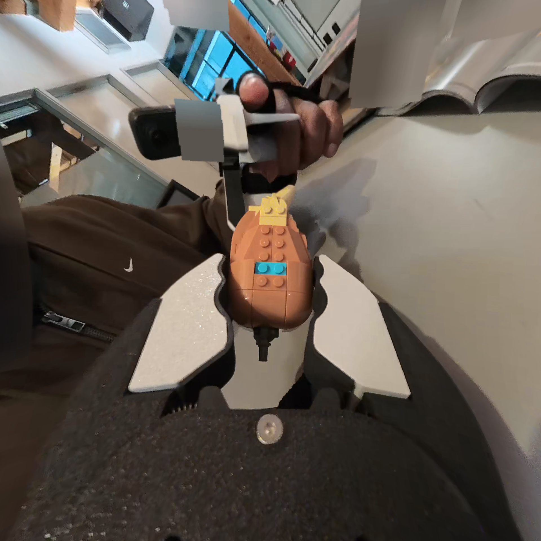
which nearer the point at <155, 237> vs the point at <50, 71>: The point at <155, 237>
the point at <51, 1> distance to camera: 2204 millimeters
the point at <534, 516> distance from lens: 74 millimeters
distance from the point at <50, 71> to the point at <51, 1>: 821 millimeters
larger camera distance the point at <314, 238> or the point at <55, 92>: The point at <55, 92>
